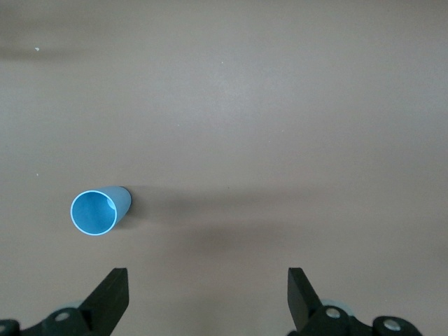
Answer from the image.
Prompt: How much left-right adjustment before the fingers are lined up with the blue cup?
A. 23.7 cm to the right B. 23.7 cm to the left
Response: B

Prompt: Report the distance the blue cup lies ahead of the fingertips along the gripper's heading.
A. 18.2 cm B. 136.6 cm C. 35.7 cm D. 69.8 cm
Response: C

